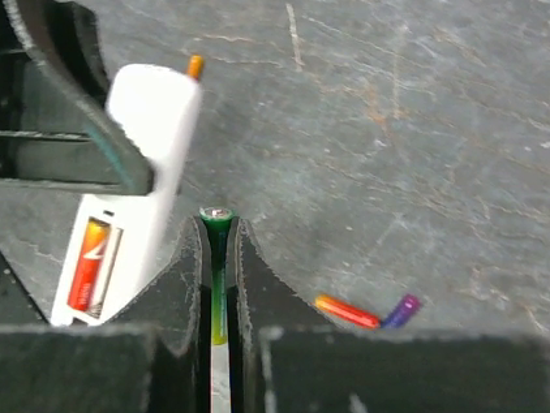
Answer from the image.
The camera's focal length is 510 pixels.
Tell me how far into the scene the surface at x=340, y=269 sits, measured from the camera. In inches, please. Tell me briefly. The surface at x=340, y=269 is at a depth of 14.6 in.
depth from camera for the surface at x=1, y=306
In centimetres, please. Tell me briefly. The depth of the surface at x=1, y=306 is 41.3 cm.
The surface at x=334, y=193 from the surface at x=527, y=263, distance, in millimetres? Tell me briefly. The estimated distance from the surface at x=527, y=263 to the surface at x=334, y=193 is 133 mm.
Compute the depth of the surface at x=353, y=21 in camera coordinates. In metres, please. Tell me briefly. From the lens, the surface at x=353, y=21 is about 0.422 m away.
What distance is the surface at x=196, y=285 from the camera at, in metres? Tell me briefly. The depth of the surface at x=196, y=285 is 0.096 m.
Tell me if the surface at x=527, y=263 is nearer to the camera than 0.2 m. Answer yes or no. no
